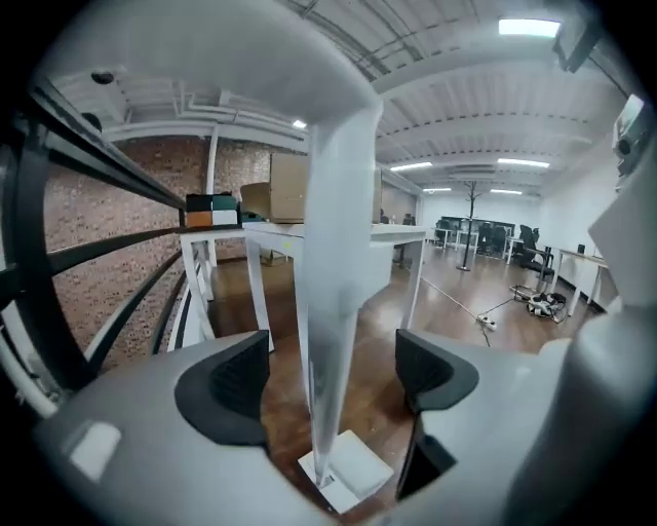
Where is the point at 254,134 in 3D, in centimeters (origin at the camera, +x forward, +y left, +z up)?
(233.8, 146.8, 246.5)

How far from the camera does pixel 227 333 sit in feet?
3.181

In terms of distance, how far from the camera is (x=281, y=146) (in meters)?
2.765

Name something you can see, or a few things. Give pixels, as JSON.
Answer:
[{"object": "floor", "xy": [452, 320]}, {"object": "dustpan", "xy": [334, 309]}, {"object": "railing", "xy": [104, 248]}, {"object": "desk", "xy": [400, 235]}]

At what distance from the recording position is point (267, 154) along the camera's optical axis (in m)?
2.668

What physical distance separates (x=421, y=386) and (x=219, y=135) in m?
3.622

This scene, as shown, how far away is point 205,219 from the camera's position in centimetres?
64.6

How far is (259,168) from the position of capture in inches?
103.76

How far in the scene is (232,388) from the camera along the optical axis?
62 millimetres

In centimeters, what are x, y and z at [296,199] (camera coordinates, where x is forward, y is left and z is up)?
(28.1, 6.4, 11.6)

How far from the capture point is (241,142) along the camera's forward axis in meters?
2.283

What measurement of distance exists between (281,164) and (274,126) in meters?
3.300

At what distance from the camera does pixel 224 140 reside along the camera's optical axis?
206.6 cm

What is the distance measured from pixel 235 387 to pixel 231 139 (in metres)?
3.579

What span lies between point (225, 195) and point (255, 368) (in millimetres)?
866
